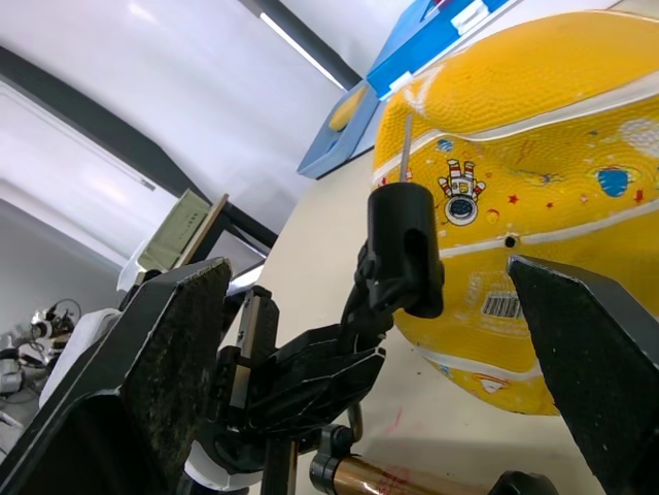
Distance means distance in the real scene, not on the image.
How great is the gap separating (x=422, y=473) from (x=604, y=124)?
0.643 feet

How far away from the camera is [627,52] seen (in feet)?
0.388

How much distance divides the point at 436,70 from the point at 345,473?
21.9 centimetres

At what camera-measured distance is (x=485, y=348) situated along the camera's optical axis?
0.580ft

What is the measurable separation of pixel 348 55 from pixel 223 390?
0.954 m

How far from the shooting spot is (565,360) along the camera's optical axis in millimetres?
80

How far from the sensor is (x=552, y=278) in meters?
0.084

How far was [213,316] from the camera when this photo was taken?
89 mm

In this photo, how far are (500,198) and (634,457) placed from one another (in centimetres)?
14.8

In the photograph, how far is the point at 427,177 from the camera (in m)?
0.211

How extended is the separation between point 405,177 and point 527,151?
2.63 inches

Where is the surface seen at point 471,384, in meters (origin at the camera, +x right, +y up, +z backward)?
(0.061, -0.060, -0.173)

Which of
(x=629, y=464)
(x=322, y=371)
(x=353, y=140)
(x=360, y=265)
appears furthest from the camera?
(x=353, y=140)

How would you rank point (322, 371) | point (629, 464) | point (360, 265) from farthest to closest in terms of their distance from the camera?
1. point (322, 371)
2. point (360, 265)
3. point (629, 464)

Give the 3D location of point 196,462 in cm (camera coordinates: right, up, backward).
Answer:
(-6.3, -10.5, -19.2)

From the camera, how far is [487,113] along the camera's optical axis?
15.4 centimetres

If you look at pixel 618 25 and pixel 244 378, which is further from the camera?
pixel 244 378

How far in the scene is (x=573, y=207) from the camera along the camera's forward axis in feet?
0.534

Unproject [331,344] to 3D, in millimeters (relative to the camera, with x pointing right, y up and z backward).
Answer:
(1, -42, -166)

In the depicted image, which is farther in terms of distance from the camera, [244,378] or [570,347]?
[244,378]

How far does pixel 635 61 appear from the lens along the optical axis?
115mm

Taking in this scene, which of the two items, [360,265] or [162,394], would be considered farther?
[360,265]

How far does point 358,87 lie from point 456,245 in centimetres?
69.7
